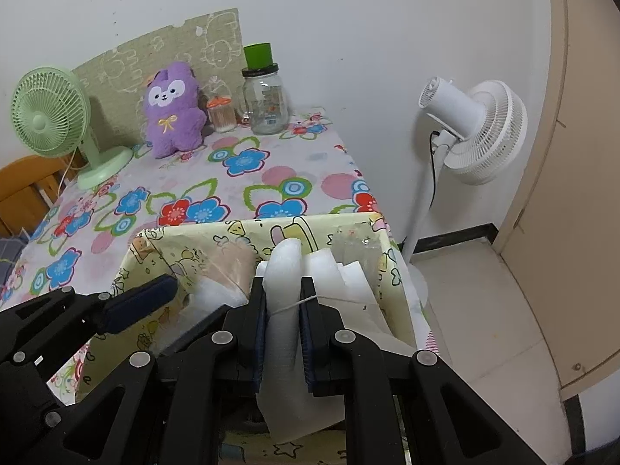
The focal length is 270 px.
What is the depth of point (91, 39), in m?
0.424
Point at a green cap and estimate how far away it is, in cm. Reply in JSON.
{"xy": [259, 56], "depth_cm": 42.3}
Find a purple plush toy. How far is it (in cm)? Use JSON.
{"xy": [173, 109], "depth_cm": 49.2}
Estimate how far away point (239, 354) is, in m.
0.073
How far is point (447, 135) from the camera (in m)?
0.526
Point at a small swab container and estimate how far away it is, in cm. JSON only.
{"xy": [221, 115], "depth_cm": 54.7}
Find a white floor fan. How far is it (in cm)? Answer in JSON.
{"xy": [473, 125], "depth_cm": 46.6}
